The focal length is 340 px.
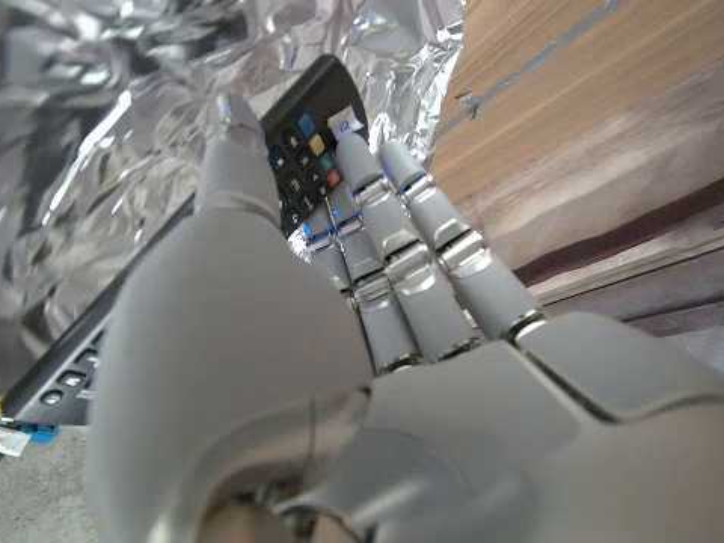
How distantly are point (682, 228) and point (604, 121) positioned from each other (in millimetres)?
164

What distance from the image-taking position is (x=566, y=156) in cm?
52.7

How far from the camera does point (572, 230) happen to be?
1.718ft

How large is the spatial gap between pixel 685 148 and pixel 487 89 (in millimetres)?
296

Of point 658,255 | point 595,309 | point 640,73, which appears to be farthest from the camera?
point 595,309

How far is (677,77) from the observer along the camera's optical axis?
0.43 metres

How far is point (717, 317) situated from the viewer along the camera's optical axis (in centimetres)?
40.3

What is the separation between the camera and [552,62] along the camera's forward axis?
1.048 feet

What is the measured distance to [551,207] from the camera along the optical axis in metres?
0.54

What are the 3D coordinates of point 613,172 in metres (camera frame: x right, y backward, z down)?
(0.345, -0.487, -0.125)

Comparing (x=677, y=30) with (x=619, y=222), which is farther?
(x=619, y=222)

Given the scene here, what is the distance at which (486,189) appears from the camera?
0.61 meters

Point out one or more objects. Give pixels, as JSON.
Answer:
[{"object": "remote", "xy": [309, 150]}]

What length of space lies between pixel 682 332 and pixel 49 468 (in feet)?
3.47

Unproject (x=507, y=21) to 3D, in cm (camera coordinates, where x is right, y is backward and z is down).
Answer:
(10.3, -25.0, -16.4)

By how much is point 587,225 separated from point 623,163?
8.3cm

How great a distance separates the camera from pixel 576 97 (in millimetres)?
399

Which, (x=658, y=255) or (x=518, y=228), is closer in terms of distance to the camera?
(x=658, y=255)
